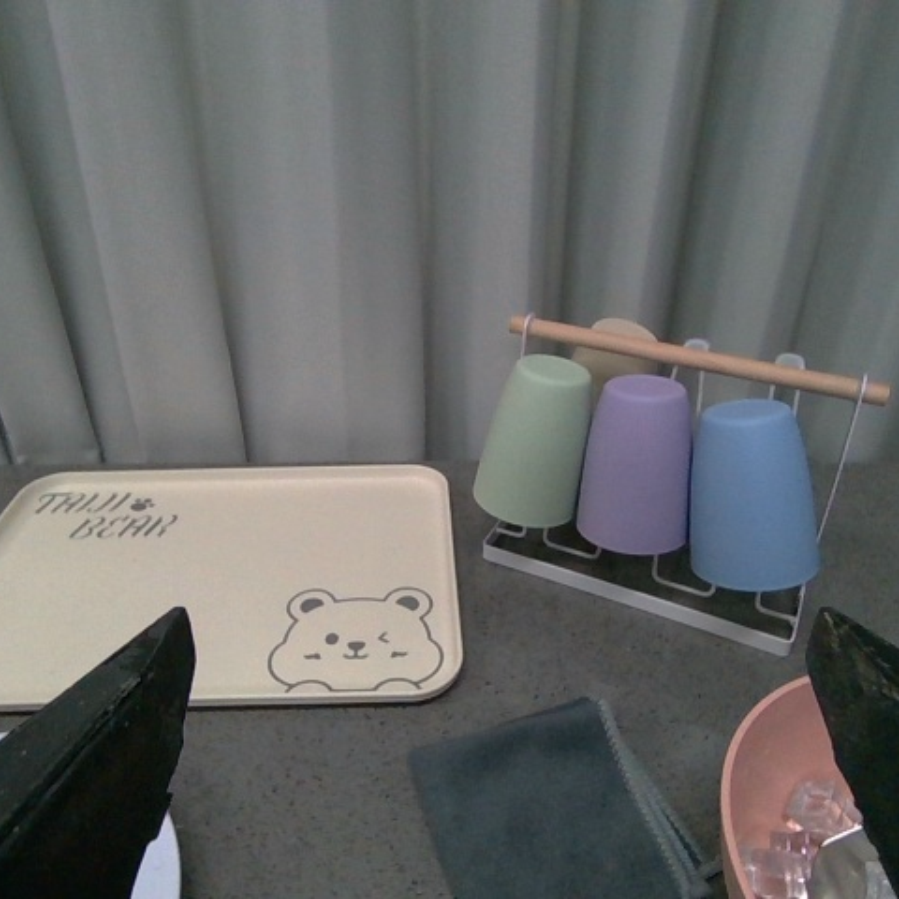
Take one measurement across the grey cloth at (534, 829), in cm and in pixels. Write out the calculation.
Actual span ≈ 12.2 cm
Endpoints: (439, 858), (658, 792)
Span in the image = sqrt((658 - 439)^2 + (858 - 792)^2) = 229 px
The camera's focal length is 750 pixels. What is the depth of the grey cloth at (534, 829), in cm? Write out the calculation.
Distance = focal length * actual span / span in the image = 750 * 12.2 / 229 = 40.0 cm
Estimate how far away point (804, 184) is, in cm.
60.6
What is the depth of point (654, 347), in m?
0.511
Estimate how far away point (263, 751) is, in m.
0.435
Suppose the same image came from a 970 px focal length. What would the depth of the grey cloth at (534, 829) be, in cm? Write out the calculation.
Distance = focal length * actual span / span in the image = 970 * 12.2 / 229 = 51.7 cm
